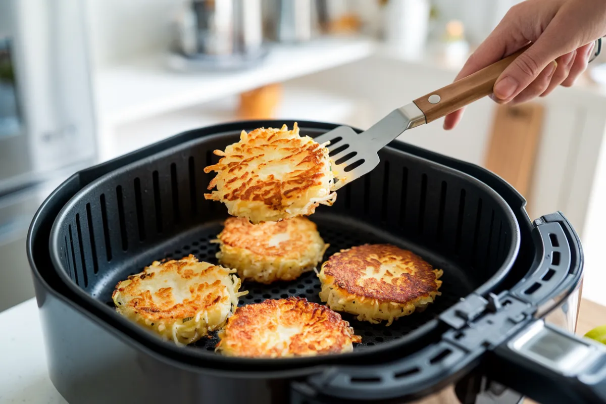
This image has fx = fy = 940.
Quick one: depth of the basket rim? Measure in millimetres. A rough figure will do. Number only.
411
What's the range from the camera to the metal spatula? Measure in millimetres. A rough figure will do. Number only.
540
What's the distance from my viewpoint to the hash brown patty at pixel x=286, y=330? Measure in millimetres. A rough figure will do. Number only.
511
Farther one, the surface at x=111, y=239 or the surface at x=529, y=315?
surface at x=111, y=239
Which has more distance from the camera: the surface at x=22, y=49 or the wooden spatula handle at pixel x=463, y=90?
surface at x=22, y=49
